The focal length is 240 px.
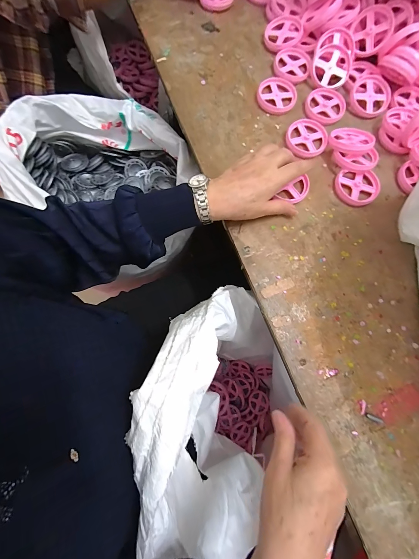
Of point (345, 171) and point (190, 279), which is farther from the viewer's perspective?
point (190, 279)

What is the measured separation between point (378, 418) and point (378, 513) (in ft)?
0.321

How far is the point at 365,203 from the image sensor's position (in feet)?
1.211

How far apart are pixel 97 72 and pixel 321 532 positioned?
83.0cm

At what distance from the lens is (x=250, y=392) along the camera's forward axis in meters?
0.757

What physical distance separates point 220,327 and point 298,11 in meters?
0.573

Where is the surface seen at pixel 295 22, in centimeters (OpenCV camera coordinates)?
(15.4, -45.9, 43.7)

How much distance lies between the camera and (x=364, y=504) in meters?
0.277

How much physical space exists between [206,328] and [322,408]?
17.2 centimetres

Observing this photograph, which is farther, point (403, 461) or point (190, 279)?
point (190, 279)

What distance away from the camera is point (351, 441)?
0.292 meters

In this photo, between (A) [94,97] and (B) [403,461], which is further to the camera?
(A) [94,97]

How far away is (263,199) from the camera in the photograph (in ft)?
1.037

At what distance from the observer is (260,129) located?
39.8cm

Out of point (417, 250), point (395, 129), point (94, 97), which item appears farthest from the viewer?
point (94, 97)

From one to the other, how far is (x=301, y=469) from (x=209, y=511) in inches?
8.07

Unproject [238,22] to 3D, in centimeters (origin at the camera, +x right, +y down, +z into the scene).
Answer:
(5.5, -48.1, 45.7)

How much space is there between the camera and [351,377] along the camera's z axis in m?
0.311

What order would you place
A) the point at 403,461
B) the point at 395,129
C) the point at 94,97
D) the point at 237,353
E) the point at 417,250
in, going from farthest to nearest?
1. the point at 237,353
2. the point at 94,97
3. the point at 395,129
4. the point at 417,250
5. the point at 403,461

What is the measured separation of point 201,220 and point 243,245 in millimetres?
70

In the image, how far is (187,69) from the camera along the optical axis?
0.419 meters

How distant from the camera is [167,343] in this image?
0.297 metres

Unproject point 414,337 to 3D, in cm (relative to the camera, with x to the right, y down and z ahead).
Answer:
(27.6, 7.8, 32.8)
